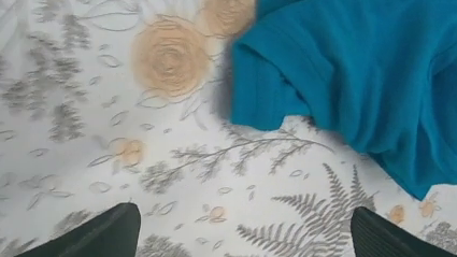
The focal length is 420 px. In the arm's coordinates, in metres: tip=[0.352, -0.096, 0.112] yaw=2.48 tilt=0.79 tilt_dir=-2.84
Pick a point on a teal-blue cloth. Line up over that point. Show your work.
Teal-blue cloth: pixel (433, 38)
Going straight down, the gripper lands at: (159, 159)
Error right in the image ≈ 0.134 m
Error up in the image ≈ 0.062 m
Image right, in the arm's axes = (cos(yaw), sin(yaw)) = (cos(2.48), sin(2.48)) = (-0.789, 0.614)
Image up, in the arm's axes = (-sin(yaw), cos(yaw)) = (-0.614, -0.789)
Move = error right × image right + error up × image up = 0.134 × (-0.789, 0.614) + 0.062 × (-0.614, -0.789) = (-0.144, 0.033) m
Goal = tip + move = (0.352, -0.096) + (-0.144, 0.033) = (0.208, -0.063) m
Distance to move = √((-0.144)² + 0.033²) = 0.148 m
Lined up to begin with (within 0.02 m)? 0.148 ≥ 0.02, so no
